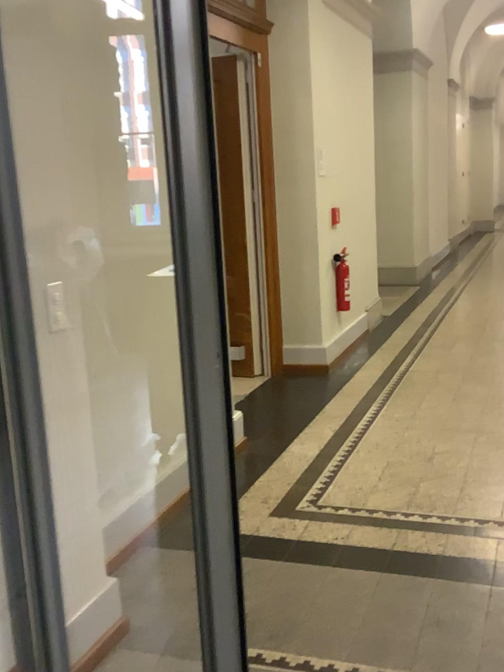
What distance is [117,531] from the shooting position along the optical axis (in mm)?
1803

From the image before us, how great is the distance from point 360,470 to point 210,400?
2.50 m

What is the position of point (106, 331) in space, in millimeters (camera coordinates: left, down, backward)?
(302, -10, -1698)

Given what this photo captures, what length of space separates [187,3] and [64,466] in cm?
98

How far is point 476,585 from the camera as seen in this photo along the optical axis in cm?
296

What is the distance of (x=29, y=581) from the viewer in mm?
1687

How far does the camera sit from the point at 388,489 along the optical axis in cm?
392

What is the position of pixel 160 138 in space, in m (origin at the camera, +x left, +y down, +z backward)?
(0.19, -0.40, -1.67)

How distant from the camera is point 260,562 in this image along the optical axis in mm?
3253

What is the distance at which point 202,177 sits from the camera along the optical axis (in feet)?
5.61

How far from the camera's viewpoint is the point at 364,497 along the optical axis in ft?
12.6

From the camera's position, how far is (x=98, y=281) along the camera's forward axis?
1.68 metres

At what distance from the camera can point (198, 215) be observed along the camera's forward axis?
5.60 feet

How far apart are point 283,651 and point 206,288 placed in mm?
1392

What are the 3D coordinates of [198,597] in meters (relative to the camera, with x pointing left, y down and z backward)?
(0.12, 0.61, -1.91)

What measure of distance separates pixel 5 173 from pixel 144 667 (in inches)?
45.2
